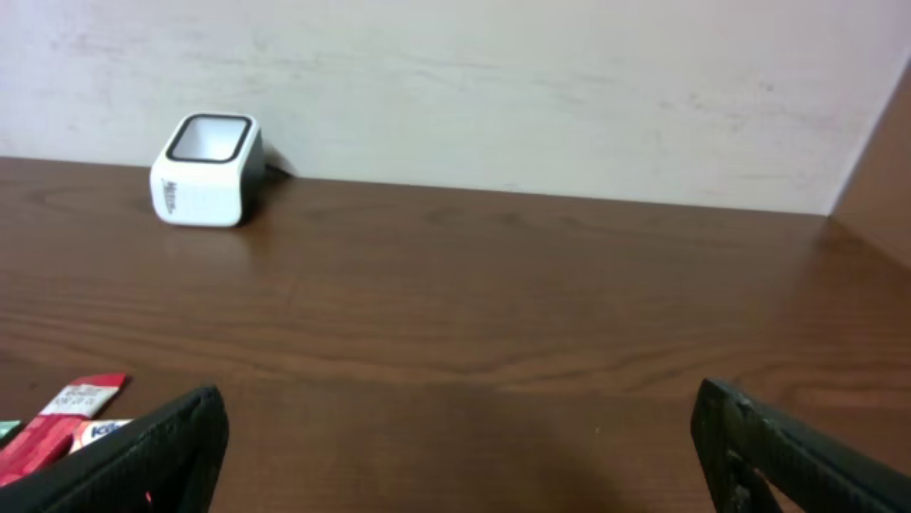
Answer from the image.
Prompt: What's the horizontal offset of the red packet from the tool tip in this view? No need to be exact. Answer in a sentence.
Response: The left-right offset of the red packet with respect to the end effector is 0.22 m to the left.

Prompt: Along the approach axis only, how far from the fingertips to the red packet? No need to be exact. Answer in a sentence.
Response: Only counting the approach direction, the red packet is forward of the fingertip plane by 0.11 m.

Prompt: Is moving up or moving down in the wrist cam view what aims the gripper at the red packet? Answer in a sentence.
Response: In this camera frame, the fingers aim at the red packet once they move down.

